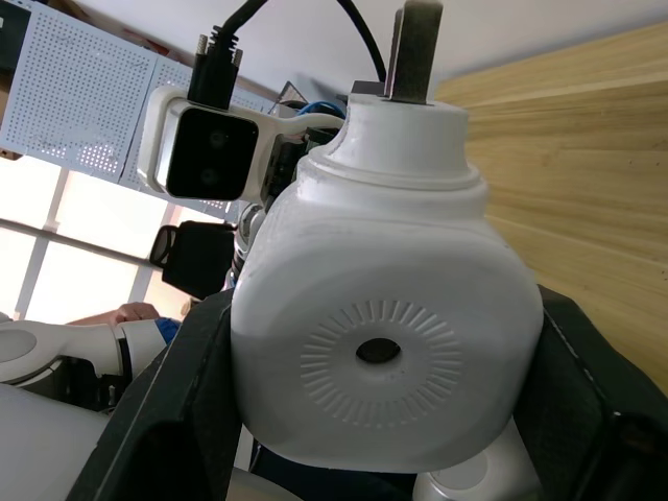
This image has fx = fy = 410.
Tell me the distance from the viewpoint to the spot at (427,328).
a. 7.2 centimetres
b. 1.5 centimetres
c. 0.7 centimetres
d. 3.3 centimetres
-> a.
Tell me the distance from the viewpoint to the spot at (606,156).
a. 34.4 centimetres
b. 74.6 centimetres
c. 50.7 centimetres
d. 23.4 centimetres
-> a.
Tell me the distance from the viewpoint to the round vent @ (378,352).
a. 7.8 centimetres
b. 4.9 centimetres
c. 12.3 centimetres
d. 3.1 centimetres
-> a.
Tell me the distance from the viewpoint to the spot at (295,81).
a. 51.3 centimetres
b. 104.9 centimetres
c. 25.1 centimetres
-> b.
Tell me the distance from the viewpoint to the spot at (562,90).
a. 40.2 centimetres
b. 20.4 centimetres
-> a.
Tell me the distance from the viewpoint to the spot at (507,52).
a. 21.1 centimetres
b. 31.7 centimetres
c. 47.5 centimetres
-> c.
